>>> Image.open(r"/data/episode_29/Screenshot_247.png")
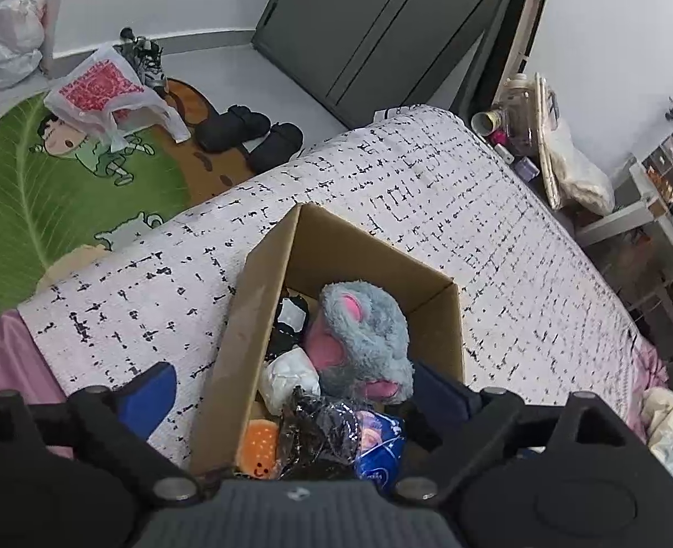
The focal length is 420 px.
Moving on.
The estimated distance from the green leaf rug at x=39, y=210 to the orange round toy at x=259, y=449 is 77 cm.
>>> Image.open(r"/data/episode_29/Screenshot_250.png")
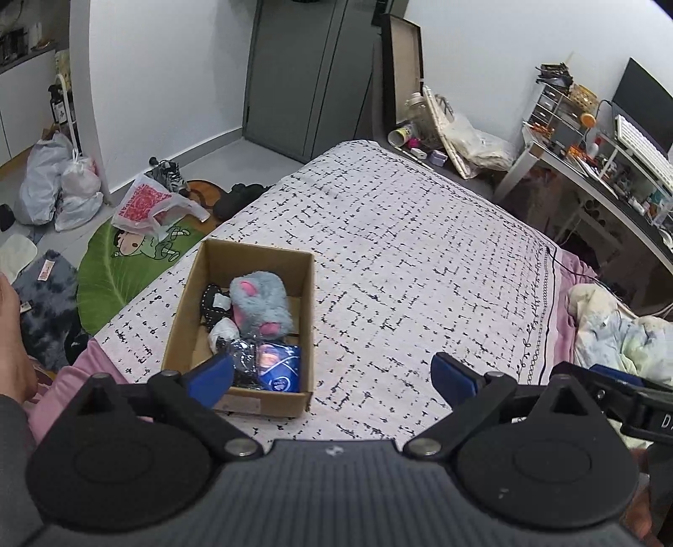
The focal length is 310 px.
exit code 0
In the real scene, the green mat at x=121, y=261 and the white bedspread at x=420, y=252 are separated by 100 cm, point to point.
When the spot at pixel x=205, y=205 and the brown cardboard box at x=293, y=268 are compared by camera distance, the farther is the spot at pixel x=205, y=205.
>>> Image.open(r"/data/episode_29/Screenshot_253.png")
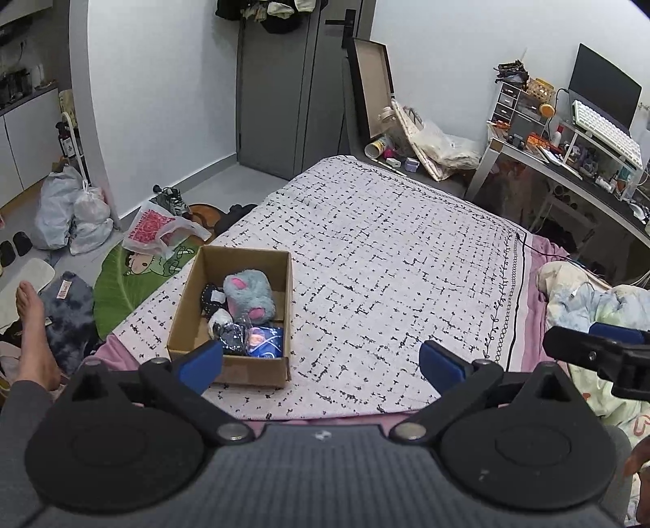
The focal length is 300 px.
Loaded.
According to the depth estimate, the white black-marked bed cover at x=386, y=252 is 63 cm from the camera.
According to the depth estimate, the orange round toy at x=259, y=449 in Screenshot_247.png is 24 cm from the camera.
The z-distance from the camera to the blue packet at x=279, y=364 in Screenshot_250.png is 36 cm.
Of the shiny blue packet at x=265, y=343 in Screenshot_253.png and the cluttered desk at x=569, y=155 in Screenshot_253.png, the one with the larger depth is the cluttered desk.
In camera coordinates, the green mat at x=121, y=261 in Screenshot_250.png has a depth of 95 cm.
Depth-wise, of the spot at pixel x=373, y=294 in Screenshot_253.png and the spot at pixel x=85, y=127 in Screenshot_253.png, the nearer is the spot at pixel x=373, y=294 in Screenshot_253.png.
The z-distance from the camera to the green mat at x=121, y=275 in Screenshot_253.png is 105 cm.
